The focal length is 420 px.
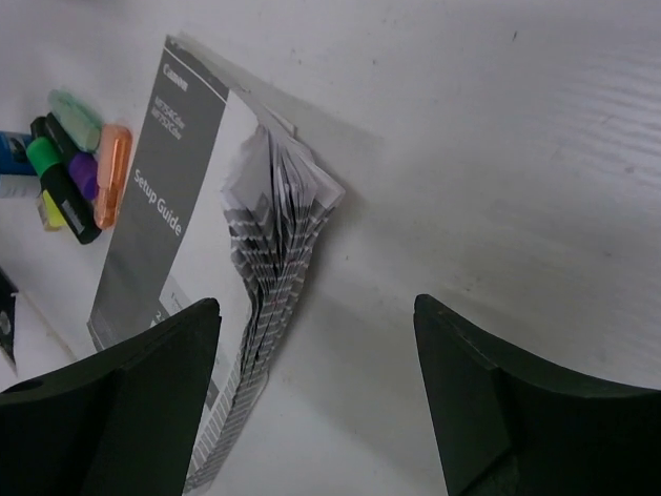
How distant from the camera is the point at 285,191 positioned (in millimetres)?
173

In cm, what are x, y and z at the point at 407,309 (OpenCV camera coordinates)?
(3.5, 2.8, 19.0)

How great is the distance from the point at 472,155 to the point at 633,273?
0.070m

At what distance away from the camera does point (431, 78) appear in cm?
17.3

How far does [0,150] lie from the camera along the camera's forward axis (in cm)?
37.7

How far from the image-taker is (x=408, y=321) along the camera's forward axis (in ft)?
0.623

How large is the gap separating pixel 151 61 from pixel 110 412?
0.922 ft

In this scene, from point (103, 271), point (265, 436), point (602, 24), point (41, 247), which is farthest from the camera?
point (41, 247)

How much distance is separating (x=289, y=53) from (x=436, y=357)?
0.173 m

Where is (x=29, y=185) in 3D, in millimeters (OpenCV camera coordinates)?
(-293, -61, 402)

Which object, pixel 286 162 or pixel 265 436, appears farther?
pixel 265 436

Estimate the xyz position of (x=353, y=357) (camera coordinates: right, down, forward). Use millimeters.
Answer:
(12, 56, 210)

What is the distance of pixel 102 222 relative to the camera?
0.335 meters

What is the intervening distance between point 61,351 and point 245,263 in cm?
36.3

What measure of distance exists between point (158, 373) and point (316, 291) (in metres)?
0.128

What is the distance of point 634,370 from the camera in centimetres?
14.0

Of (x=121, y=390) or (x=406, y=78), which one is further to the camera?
(x=406, y=78)

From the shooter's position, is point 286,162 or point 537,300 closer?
point 537,300

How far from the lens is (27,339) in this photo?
0.483m

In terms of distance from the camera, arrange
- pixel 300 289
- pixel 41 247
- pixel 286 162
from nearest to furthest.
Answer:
1. pixel 286 162
2. pixel 300 289
3. pixel 41 247

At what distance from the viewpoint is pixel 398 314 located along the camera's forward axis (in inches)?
7.58

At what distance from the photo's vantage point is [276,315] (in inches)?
8.36
